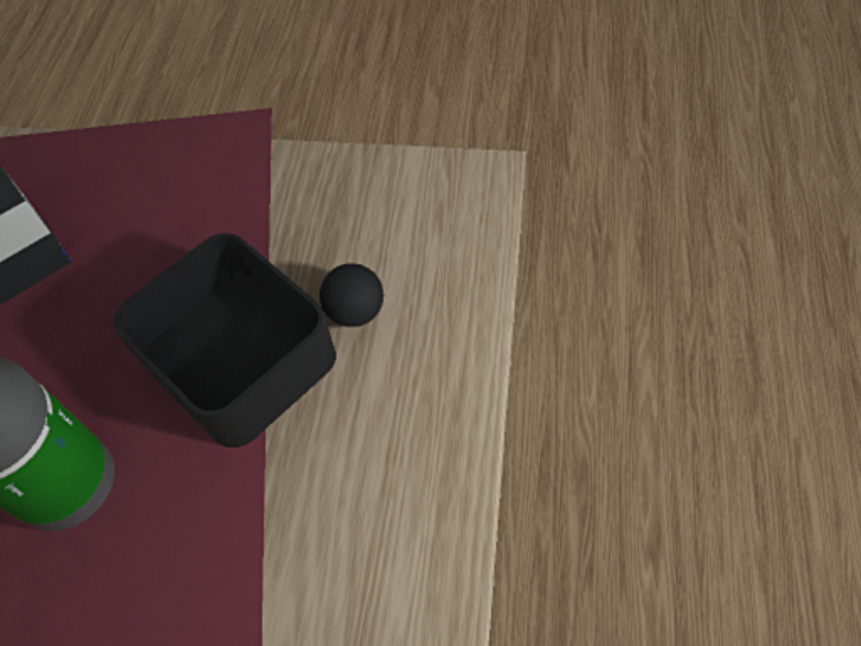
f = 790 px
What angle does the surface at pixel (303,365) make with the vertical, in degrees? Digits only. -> 0
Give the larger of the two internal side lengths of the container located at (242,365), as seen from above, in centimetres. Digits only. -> 10.4
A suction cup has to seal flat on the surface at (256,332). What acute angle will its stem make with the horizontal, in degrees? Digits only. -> 90
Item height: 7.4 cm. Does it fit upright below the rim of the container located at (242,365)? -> no
